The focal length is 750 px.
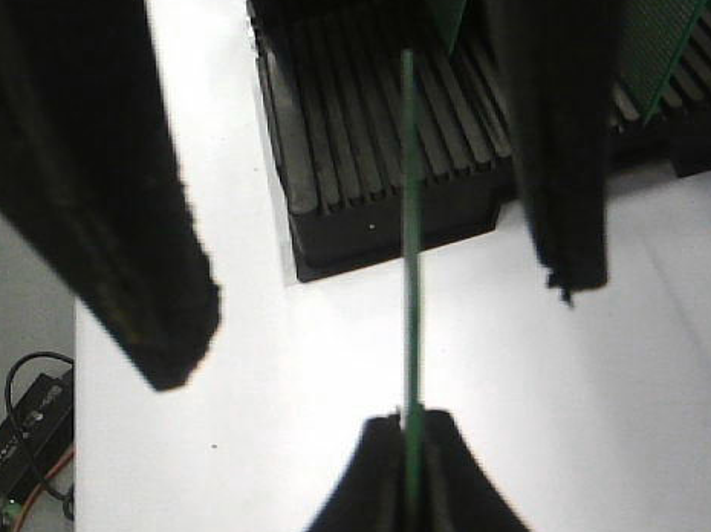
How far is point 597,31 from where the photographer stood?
82 mm

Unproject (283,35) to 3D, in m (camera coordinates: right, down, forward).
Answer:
(-0.037, -0.121, 0.398)

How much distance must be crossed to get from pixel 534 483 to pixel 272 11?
0.280m

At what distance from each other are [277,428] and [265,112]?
15.8cm

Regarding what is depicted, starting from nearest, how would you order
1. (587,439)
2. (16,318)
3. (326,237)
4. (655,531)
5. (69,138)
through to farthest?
(69,138), (655,531), (587,439), (326,237), (16,318)

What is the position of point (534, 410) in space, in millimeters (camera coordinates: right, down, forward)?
(69, 56, 290)

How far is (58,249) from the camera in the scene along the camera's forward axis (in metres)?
0.097

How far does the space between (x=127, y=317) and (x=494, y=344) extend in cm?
22.6

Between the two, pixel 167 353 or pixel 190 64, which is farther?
pixel 190 64

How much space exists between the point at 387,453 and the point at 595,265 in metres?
0.037

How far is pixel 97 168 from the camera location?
0.096 meters

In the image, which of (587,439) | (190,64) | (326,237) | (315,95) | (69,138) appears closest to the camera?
(69,138)

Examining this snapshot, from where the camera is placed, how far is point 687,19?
28.4 cm

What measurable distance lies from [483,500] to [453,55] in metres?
0.305

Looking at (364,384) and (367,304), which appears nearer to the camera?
(364,384)

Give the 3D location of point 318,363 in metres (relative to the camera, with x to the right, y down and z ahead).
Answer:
(-0.015, 0.041, 0.320)

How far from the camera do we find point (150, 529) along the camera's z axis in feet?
0.966

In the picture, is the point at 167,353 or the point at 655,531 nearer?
the point at 167,353

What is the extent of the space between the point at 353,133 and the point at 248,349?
4.28 inches

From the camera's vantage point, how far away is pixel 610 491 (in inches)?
10.57

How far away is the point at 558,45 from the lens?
3.24 inches

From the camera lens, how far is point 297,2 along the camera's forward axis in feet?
1.348

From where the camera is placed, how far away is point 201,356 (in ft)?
0.362
